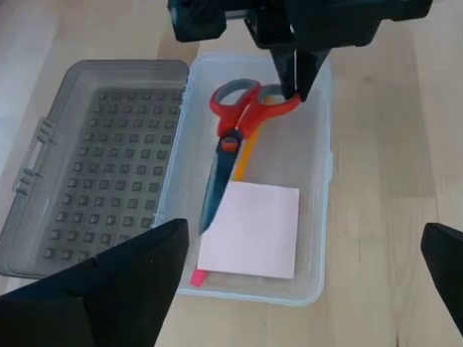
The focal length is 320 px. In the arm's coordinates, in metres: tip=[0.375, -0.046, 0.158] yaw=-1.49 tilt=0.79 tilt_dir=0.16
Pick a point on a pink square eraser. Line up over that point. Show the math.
Pink square eraser: at (251, 231)
Spot straight below the gripper: (307, 290)
Gap right in the picture ~ -0.044 m
Gap up in the picture ~ 0.048 m
Picture right, in the arm's axes = (cos(yaw), sin(yaw)) = (cos(-1.49), sin(-1.49)) = (0.081, -0.997)
Picture up, in the arm's axes = (-sin(yaw), cos(yaw)) = (0.997, 0.081)
Move = gap right * picture right + gap up * picture up = -0.044 * (0.081, -0.997) + 0.048 * (0.997, 0.081) = (0.044, 0.048) m
Goal = tip + move = (0.375, -0.046) + (0.044, 0.048) = (0.419, 0.002) m
Length of the move = sqrt(0.044**2 + 0.048**2) = 0.065 m
Lined up already (within 0.02 m)? 0.065 >= 0.02, so no
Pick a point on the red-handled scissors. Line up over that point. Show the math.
Red-handled scissors: at (239, 124)
Spot straight below the gripper: (307, 290)
Gap right in the picture ~ -0.047 m
Gap up in the picture ~ 0.116 m
Picture right, in the arm's axes = (cos(yaw), sin(yaw)) = (cos(-1.49), sin(-1.49)) = (0.081, -0.997)
Picture up, in the arm's axes = (-sin(yaw), cos(yaw)) = (0.997, 0.081)
Move = gap right * picture right + gap up * picture up = -0.047 * (0.081, -0.997) + 0.116 * (0.997, 0.081) = (0.112, 0.056) m
Goal = tip + move = (0.375, -0.046) + (0.112, 0.056) = (0.487, 0.010) m
Length of the move = sqrt(0.112**2 + 0.056**2) = 0.125 m
Lined up already (within 0.02 m)? 0.125 >= 0.02, so no
